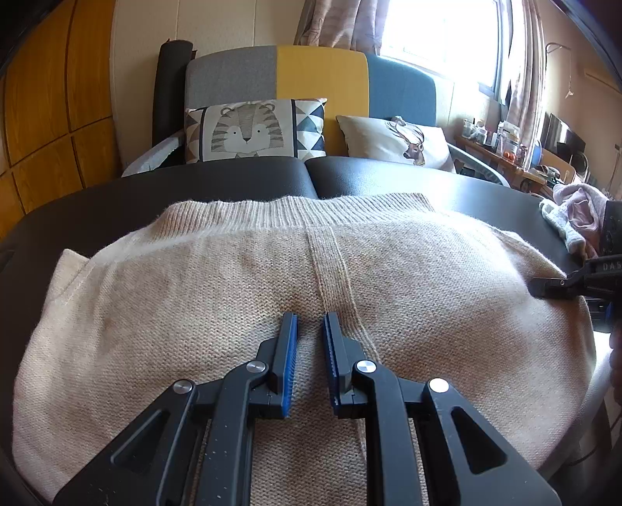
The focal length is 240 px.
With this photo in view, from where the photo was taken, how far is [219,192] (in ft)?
0.993

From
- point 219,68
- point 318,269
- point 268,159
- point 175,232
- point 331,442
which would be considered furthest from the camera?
point 219,68

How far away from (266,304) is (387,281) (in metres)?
0.070

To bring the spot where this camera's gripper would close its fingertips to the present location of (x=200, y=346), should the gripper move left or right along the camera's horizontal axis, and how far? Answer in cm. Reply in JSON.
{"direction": "left", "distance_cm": 5.2}

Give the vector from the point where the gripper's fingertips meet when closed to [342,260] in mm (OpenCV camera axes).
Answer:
(23, -34, 16)

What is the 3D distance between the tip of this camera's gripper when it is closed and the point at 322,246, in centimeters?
5.1

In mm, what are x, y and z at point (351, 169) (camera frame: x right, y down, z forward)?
(79, -157, 390)

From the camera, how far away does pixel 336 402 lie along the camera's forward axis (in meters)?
0.070

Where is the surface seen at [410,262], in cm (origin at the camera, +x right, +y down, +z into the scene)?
(6.7, 0.1, 14.3)

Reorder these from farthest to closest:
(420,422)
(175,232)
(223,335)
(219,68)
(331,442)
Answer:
(219,68), (175,232), (223,335), (331,442), (420,422)

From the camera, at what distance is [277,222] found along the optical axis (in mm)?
183

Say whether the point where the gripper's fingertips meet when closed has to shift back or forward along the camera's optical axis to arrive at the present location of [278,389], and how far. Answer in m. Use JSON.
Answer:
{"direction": "back", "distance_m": 0.058}

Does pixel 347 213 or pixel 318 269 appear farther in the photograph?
pixel 347 213

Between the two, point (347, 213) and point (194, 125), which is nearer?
point (347, 213)

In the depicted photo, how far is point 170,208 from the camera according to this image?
0.200 meters

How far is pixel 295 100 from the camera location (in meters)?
0.711

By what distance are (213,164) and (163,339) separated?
370 millimetres

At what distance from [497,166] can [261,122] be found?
1227 millimetres

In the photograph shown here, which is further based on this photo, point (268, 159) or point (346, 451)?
point (268, 159)

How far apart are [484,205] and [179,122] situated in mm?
1068

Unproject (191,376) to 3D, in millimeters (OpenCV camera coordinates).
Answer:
(-54, 55, 94)

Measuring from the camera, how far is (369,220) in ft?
0.596

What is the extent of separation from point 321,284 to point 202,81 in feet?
3.220

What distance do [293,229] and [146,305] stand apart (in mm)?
112

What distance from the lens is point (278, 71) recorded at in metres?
0.701

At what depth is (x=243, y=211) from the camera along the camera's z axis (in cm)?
20.2

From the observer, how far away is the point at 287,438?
0.277 ft
